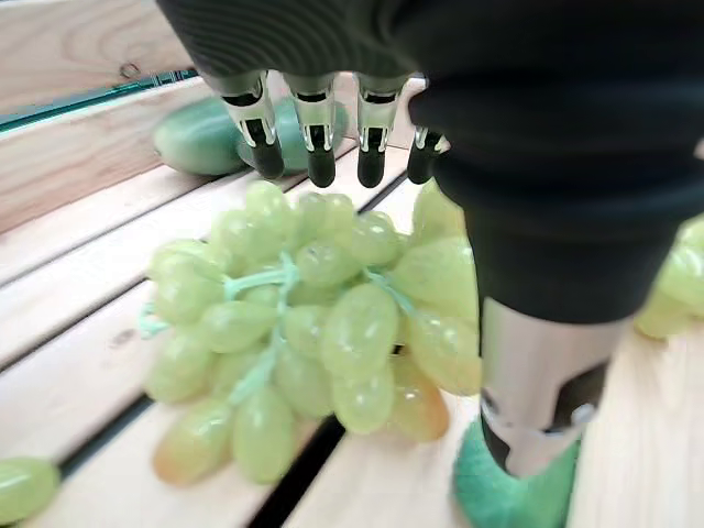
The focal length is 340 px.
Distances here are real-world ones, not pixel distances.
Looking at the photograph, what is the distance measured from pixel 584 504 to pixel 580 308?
0.090m

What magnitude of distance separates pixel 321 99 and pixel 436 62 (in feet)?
0.318

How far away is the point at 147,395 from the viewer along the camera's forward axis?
0.493 ft

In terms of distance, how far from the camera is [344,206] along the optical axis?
0.164 m

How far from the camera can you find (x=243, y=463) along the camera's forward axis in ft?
0.414

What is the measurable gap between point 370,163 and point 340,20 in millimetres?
107

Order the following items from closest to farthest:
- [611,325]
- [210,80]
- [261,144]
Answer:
[611,325], [210,80], [261,144]

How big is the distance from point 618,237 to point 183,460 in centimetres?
14.1

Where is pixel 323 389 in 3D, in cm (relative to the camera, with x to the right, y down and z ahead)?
(-1.4, 4.2, 13.6)

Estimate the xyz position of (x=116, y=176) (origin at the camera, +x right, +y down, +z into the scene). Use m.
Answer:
(-0.221, -0.097, 0.312)

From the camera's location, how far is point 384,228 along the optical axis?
146 mm

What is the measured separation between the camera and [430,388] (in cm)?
13.8

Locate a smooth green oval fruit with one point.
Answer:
[208, 136]

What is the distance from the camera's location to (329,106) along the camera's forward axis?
0.470 feet

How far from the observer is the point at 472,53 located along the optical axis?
4.8 cm

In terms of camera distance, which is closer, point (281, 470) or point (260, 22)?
point (260, 22)

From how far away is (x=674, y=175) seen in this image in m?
0.048

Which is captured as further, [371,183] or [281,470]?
[371,183]

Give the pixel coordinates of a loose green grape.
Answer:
[21, 490]
